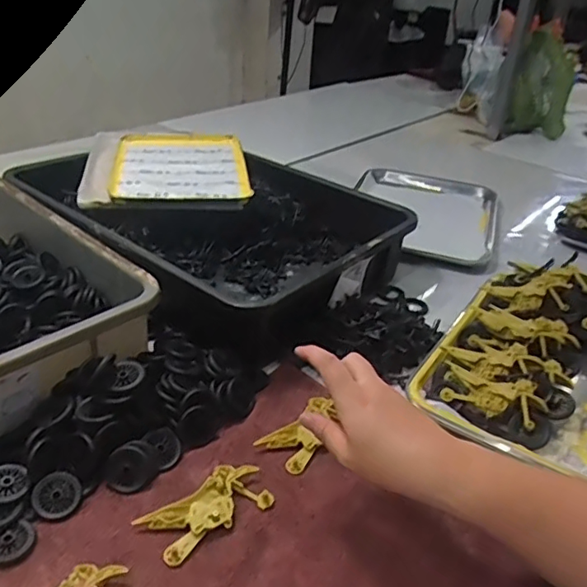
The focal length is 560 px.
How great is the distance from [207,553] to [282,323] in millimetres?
255

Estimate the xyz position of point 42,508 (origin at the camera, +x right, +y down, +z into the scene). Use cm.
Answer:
(-20.2, 17.3, 45.2)

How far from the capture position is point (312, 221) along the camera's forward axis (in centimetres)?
89.5

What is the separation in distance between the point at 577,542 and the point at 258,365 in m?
0.348

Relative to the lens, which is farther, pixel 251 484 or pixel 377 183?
pixel 377 183

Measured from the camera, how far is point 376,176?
3.808 ft

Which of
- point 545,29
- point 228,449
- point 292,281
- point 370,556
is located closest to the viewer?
point 370,556

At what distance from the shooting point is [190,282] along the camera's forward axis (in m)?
0.596

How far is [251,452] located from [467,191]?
782 millimetres

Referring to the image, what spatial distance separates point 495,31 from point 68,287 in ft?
5.249

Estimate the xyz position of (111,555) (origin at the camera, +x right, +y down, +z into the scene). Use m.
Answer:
(-0.138, 0.199, 0.426)

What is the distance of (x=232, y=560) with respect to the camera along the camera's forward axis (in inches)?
17.03

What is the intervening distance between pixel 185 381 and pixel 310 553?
0.635 ft

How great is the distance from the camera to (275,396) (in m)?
0.585

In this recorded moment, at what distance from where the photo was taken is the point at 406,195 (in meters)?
1.168

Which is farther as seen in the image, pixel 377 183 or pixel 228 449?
pixel 377 183

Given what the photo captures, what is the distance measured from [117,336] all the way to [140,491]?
18.3 centimetres

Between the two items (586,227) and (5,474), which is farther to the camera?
(586,227)

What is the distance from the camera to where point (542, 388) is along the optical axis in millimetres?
589

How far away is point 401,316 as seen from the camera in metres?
0.678

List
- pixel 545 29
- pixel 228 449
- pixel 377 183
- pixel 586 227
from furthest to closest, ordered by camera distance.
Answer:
1. pixel 545 29
2. pixel 377 183
3. pixel 586 227
4. pixel 228 449

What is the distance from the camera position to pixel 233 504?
466 mm

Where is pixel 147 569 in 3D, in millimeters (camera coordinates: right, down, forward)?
(-109, 206, 418)
